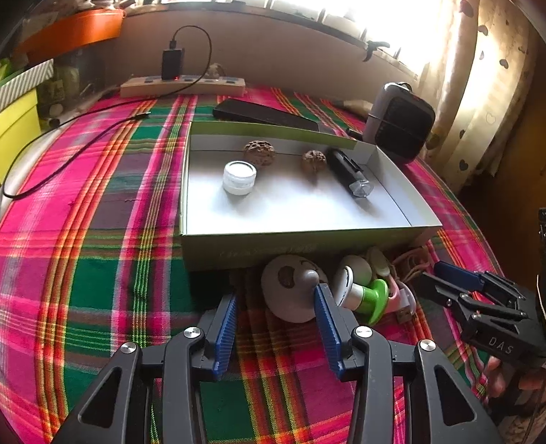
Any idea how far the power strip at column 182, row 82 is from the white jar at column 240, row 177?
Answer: ~0.311 m
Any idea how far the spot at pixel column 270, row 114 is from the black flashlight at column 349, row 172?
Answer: ~0.163 m
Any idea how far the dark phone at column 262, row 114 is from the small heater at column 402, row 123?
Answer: ~0.229 m
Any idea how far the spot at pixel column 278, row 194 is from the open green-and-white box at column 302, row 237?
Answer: ~0.079 m
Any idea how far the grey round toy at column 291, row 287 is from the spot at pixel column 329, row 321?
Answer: ~0.036 m
